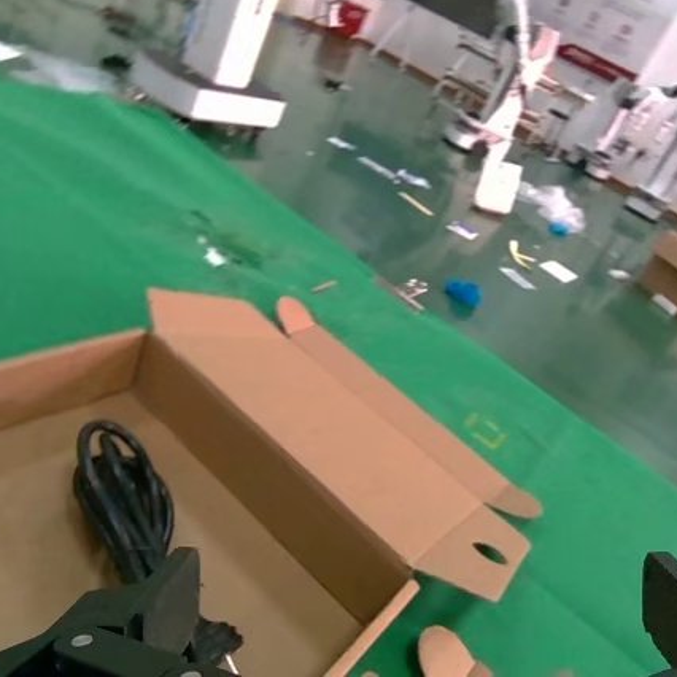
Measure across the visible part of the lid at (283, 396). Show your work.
Physical size ≈ 32.1 cm
Opposite edges: (158, 291), (506, 584)
Size in pixels = √((506 - 158)² + (584 - 291)²) = 455 px
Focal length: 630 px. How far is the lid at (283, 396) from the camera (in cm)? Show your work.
Depth = focal length × physical size / size in pixels = 630 × 32.1 / 455 = 44.4 cm
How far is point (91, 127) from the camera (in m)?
0.793
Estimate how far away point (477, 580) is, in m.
0.363
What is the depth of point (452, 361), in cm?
68.2
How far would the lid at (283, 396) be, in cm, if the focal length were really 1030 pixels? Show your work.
Depth = focal length × physical size / size in pixels = 1030 × 32.1 / 455 = 72.7 cm
